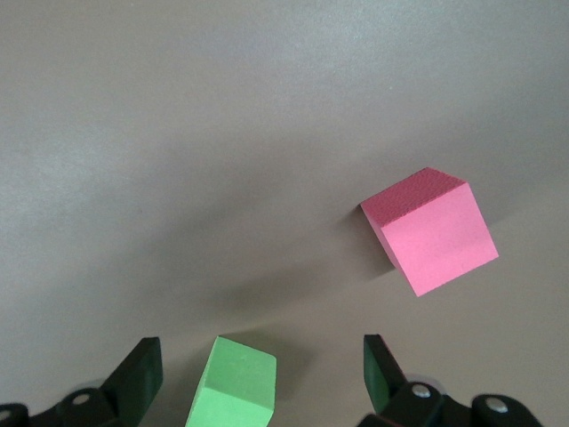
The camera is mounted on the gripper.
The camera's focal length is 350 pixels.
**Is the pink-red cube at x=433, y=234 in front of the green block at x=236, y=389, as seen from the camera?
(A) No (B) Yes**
B

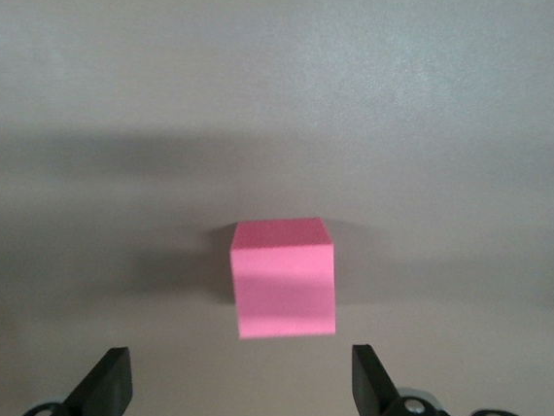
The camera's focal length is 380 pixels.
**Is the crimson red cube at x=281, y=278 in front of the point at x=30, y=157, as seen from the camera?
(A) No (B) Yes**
B

